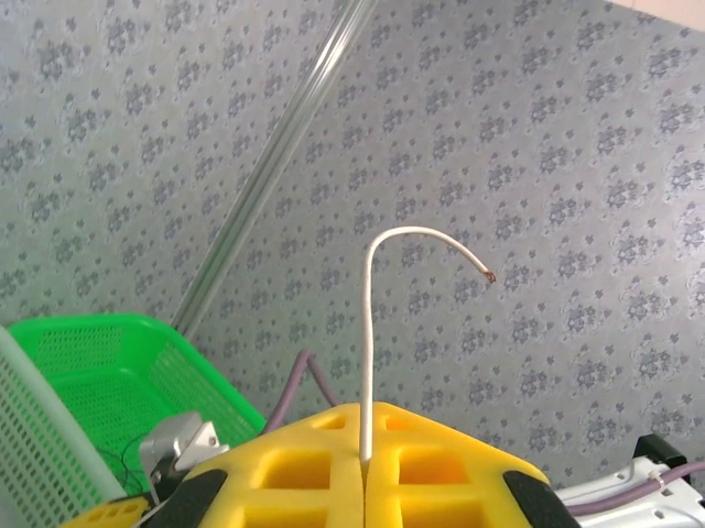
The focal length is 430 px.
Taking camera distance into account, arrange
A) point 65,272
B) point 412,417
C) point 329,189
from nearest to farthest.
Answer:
point 412,417 < point 65,272 < point 329,189

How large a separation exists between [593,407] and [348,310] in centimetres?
44.1

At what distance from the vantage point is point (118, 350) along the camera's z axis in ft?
2.338

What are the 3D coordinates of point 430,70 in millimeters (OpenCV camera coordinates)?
(133, -356, 790)

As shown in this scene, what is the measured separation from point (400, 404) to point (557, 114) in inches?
22.22

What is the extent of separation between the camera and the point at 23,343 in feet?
1.878

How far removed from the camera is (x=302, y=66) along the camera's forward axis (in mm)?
842

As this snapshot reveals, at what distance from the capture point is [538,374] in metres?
0.699

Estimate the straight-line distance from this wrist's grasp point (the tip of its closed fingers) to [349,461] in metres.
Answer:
0.027

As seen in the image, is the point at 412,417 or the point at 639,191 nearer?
the point at 412,417

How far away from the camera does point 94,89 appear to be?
1.865 feet

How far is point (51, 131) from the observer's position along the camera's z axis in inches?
21.88

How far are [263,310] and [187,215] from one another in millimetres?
247

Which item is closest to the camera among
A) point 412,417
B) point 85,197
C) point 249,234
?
point 412,417

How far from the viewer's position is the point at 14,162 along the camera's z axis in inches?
21.38

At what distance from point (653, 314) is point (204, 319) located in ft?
2.827

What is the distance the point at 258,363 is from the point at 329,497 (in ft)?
2.947

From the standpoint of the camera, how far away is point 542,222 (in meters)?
0.705

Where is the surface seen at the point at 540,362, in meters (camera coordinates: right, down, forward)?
(0.296, 0.159, 0.699)

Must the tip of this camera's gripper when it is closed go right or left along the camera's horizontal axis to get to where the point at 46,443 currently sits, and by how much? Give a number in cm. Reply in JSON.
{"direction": "left", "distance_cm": 33.4}

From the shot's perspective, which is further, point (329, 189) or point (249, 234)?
point (249, 234)

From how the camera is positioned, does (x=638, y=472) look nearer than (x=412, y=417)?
No

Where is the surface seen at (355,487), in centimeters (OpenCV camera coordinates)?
(0.0, 3.1, 6.0)

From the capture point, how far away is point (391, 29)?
82.4cm

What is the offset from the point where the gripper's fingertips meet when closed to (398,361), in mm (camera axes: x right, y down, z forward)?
(72, 142, 699)

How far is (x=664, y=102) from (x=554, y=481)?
23.96 inches

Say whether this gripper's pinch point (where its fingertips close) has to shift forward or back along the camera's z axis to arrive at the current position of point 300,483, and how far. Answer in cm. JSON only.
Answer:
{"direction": "back", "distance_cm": 2.3}
